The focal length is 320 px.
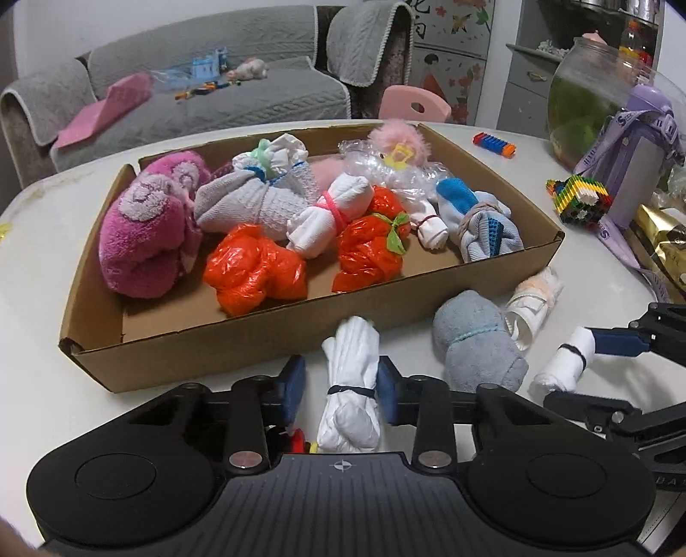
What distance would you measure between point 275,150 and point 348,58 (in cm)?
95.3

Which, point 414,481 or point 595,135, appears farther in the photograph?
point 595,135

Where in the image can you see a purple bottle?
[635, 172]

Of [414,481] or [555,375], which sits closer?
[414,481]

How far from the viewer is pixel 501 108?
3.724ft

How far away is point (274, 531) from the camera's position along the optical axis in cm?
3.8

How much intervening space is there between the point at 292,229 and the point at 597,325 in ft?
0.811

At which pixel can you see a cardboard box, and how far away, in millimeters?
(266, 343), 155 millimeters

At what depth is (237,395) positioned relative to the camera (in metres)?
0.095

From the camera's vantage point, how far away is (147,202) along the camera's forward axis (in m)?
0.151

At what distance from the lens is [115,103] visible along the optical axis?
0.760 metres

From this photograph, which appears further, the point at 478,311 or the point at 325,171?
the point at 325,171

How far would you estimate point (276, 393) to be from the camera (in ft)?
0.348

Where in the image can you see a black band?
[365, 391]

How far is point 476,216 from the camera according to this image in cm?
20.6

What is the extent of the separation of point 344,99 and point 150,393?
3.554ft

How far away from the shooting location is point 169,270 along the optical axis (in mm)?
183

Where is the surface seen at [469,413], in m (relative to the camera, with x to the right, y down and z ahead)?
(0.042, 0.040, 0.094)

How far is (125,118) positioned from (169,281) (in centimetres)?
112.2

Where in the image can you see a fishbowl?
(600, 94)

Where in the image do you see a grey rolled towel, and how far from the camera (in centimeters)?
(476,347), 14.4 centimeters

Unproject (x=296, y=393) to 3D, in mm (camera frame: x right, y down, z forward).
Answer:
(-18, 40, 123)
